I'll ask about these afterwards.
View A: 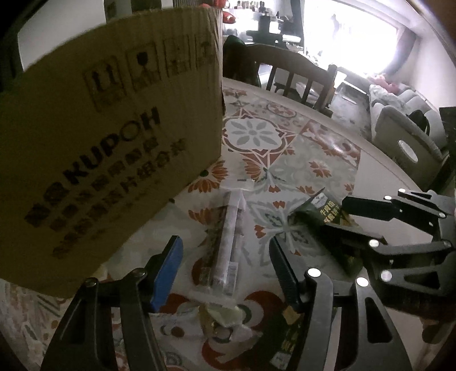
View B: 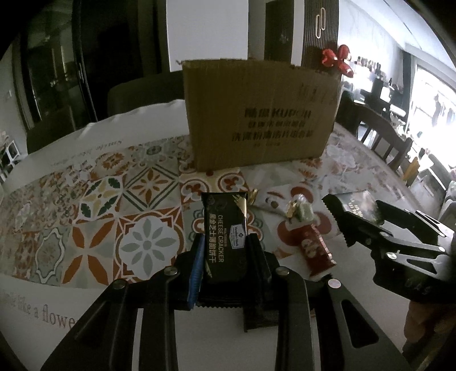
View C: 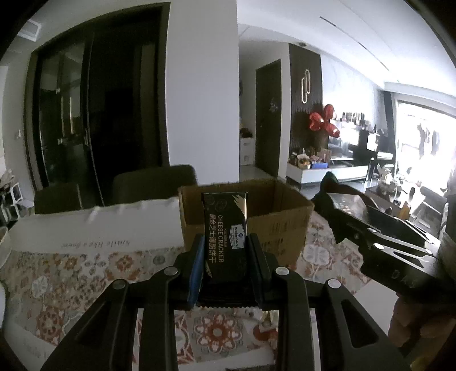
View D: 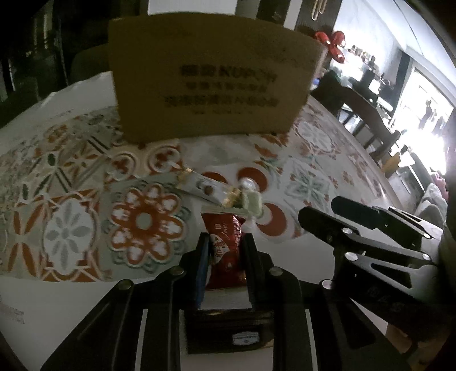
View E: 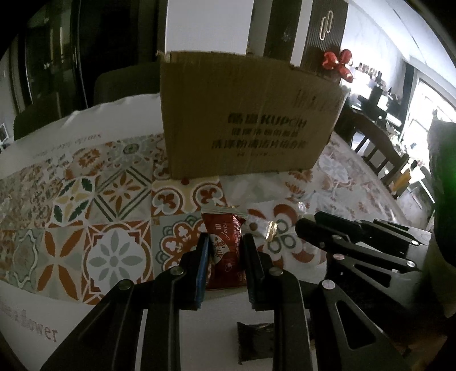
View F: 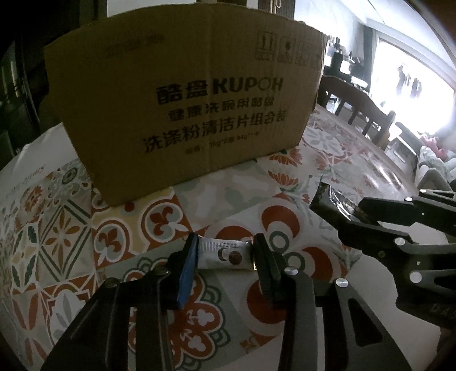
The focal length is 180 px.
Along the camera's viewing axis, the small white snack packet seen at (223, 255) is 4.4 inches out.
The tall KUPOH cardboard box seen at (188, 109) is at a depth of 4.2 inches.
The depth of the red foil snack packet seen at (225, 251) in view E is 4.3 inches.
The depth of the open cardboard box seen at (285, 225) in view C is 11.1 inches.
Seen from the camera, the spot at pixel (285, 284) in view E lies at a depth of 2.7 inches.
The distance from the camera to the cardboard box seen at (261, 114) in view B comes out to 7.9 inches.
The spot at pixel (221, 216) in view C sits 5.0 inches from the camera.
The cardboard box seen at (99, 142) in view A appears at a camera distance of 2.7 inches.
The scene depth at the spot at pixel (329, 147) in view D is 10.0 inches.
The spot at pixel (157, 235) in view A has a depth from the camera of 5.5 inches.
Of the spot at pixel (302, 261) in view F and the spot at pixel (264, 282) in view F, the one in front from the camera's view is the spot at pixel (264, 282) in view F.
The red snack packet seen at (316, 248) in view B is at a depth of 5.8 inches.
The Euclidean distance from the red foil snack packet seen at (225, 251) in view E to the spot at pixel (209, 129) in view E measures 4.9 inches.
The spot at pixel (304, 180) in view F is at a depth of 6.8 inches.
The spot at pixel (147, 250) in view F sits 4.7 inches from the camera.
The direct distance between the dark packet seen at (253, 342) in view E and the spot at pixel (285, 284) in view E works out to 3.5 inches.
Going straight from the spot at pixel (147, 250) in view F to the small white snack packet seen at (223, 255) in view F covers 2.3 inches.
